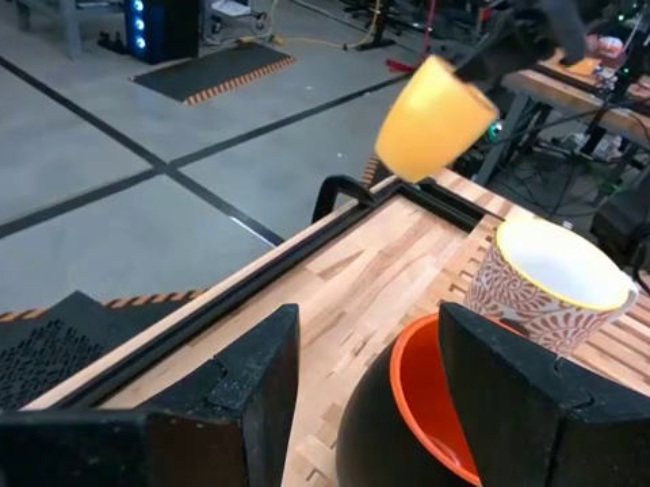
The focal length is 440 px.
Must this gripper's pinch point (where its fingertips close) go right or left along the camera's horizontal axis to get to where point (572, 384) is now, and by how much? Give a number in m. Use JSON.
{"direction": "right", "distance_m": 0.025}

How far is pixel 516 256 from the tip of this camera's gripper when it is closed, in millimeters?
198

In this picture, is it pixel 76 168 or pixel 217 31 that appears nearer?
pixel 76 168

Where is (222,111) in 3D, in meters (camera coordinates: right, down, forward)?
(-0.707, -0.914, 3.045)

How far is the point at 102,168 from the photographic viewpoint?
2.22 m

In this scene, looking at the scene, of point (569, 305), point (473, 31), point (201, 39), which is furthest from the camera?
point (473, 31)

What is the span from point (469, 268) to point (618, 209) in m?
0.37

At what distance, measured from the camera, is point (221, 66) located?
12.153 ft

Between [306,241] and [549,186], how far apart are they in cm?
267.2

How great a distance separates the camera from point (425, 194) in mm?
849

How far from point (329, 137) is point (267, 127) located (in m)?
0.43

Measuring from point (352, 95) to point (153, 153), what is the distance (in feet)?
6.51

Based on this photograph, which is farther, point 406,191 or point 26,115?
point 26,115

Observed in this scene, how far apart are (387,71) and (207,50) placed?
1.83 metres

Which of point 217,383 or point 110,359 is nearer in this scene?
point 217,383

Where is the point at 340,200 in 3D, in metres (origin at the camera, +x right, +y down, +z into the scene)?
(0.029, -0.078, 0.804)

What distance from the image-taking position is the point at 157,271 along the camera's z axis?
1741 millimetres

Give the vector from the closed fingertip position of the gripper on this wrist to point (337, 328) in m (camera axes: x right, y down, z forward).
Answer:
(0.005, 0.088, 0.453)

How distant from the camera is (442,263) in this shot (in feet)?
2.32

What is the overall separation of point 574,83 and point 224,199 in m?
1.76

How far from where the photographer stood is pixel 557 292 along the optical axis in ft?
0.83

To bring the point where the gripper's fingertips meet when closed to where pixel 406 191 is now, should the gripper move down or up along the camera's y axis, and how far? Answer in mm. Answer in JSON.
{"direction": "up", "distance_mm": 120}

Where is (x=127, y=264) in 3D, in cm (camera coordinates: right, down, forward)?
(-77.8, 8.3, 173.6)

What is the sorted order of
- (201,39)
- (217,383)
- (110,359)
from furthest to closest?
(201,39)
(110,359)
(217,383)

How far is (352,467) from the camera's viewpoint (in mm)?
192

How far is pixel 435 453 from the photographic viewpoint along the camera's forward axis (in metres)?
0.16

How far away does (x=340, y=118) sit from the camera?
3.36m
